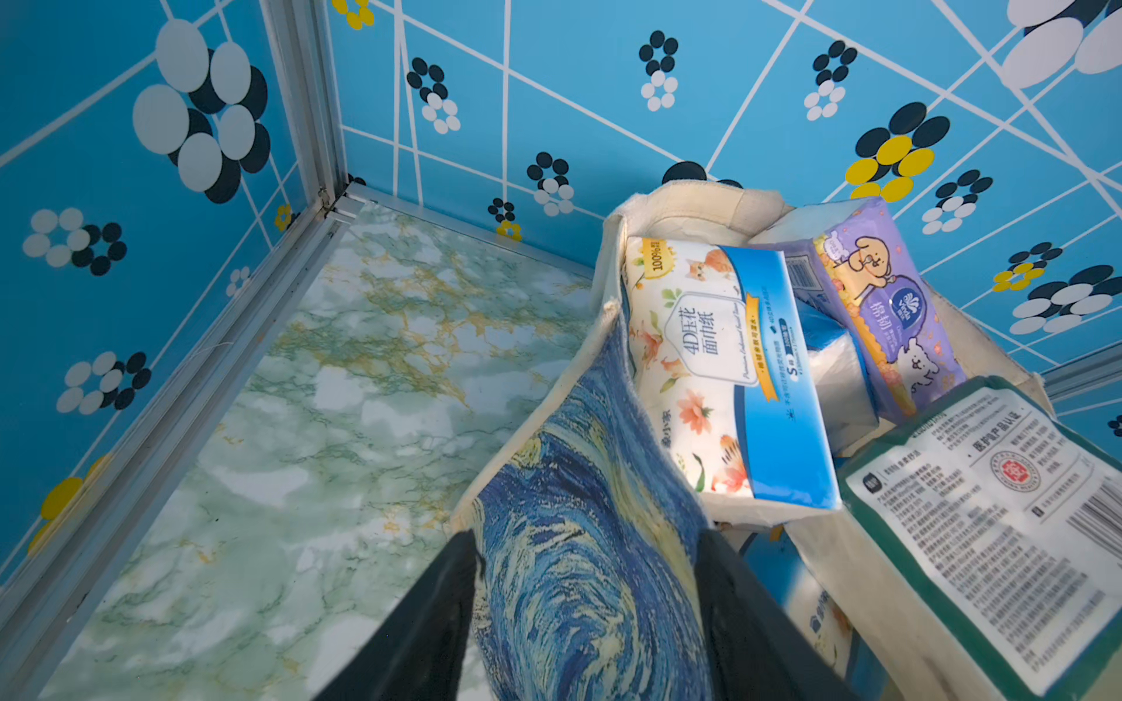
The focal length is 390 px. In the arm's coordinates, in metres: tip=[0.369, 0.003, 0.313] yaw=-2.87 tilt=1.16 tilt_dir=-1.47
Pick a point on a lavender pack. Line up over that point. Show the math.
Lavender pack: pixel (851, 266)
Where the gripper would land: (446, 621)
Gap right in the picture ~ 0.170 m
Gap up in the picture ~ 0.152 m
Picture right, in the arm's axes = (cos(yaw), sin(yaw)) = (cos(-2.87), sin(-2.87)) = (-0.963, -0.268)
Picture up, in the arm's axes = (-sin(yaw), cos(yaw)) = (0.268, -0.963)
Move = gap right * picture right + gap up * picture up = 0.170 * (-0.963, -0.268) + 0.152 * (0.268, -0.963) = (-0.123, -0.192) m
Goal = tip + move = (0.369, 0.003) + (-0.123, -0.192) = (0.246, -0.189) m
Distance to move = sqrt((-0.123)**2 + (-0.192)**2) = 0.228 m
Lined up already (within 0.02 m)? 0.228 >= 0.02, so no
